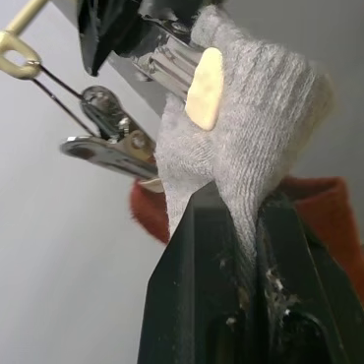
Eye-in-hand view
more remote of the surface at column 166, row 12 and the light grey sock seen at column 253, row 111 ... the surface at column 166, row 12
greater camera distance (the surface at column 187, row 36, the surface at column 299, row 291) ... the surface at column 187, row 36
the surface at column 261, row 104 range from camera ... 7.5 centimeters
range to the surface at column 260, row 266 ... 6.8 centimeters
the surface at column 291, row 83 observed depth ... 7.3 centimeters
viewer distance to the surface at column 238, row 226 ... 7.5 centimeters
